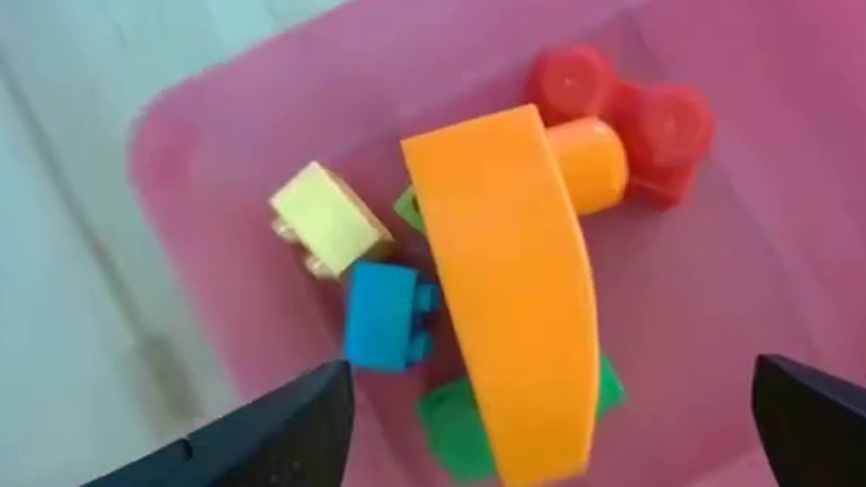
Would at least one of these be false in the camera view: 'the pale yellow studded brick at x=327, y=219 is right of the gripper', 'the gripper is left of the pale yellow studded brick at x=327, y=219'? Yes
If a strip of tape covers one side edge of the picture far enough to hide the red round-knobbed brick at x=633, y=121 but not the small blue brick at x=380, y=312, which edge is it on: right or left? Right
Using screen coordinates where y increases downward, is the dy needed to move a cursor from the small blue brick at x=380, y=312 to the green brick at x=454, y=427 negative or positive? Positive
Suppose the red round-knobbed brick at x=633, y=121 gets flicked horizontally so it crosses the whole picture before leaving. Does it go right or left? Left
